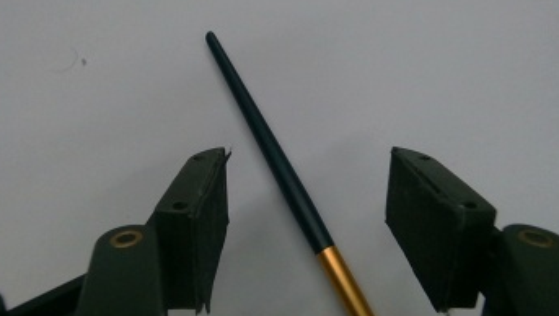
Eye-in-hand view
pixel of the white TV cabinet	No white TV cabinet in view
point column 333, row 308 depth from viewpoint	0.116m
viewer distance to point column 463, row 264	0.072m
